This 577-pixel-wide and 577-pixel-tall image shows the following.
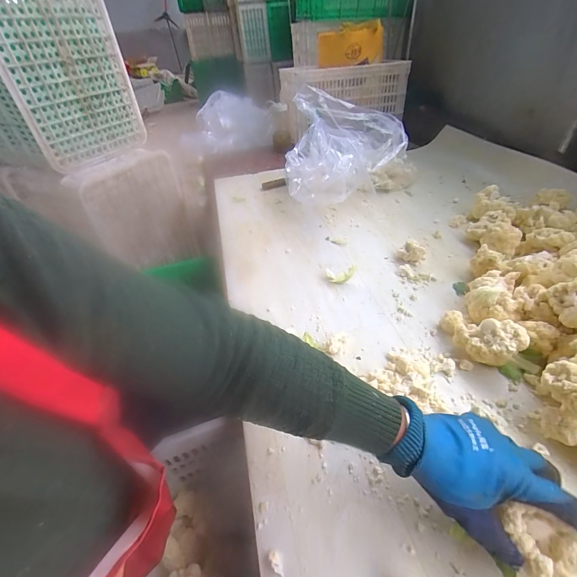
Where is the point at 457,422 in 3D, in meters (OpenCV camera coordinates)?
(0.184, 0.146, 0.341)

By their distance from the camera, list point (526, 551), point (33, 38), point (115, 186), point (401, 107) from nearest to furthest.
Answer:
1. point (526, 551)
2. point (33, 38)
3. point (115, 186)
4. point (401, 107)

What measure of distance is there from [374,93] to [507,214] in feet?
2.855

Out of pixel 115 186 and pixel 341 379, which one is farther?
pixel 115 186

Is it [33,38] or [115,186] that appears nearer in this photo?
[33,38]

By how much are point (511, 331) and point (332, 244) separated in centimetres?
48.6

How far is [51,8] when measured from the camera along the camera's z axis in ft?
2.523

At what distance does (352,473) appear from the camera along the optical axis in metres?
0.412

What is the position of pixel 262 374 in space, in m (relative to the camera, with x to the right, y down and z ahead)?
(-0.026, 0.086, 0.313)

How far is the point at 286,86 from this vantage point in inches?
53.74

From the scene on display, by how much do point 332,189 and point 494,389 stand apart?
74.7 centimetres

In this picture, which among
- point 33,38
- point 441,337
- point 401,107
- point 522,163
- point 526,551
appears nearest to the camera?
point 526,551

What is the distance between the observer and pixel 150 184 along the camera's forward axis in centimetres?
113.2

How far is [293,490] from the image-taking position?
40.2cm

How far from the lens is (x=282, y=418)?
0.324 meters

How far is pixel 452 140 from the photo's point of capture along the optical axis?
1141 millimetres

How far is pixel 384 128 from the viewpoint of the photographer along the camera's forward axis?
103.7cm

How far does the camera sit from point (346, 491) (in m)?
0.396

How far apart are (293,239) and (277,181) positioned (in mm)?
391

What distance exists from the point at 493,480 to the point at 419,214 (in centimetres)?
79.3

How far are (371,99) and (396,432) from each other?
4.717 feet

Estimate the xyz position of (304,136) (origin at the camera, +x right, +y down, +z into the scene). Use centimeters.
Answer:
(4.9, -47.8, 98.1)

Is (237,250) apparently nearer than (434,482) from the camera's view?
No
